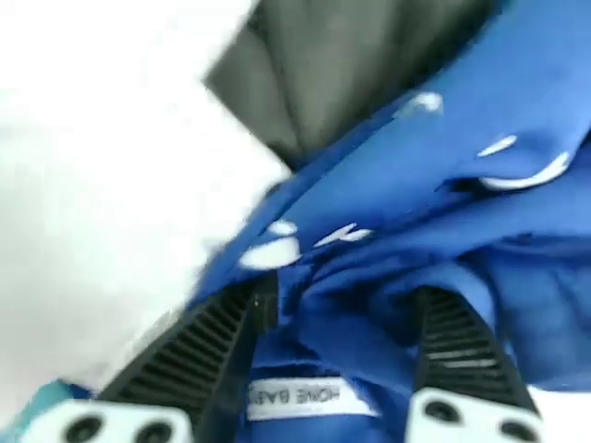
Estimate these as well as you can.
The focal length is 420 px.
The spot at (205, 389) is how far from the camera? 8.4 cm
Work out how far the spot at (364, 149) is from the camera's viewpoint. 10.1 cm
Range to the spot at (207, 343)? 9.5 cm
Tell me how far into the scene the spot at (441, 209) sits, measured from the camera. 11.2 cm
I need to know: is the spot at (218, 404) nearer the camera than the spot at (319, 136) is? Answer yes or no. yes
What's the depth to the spot at (216, 296)? 11.3 cm
What's the as-the-crow-flies distance from the spot at (218, 404) to the spot at (205, 389)? 0.4 cm
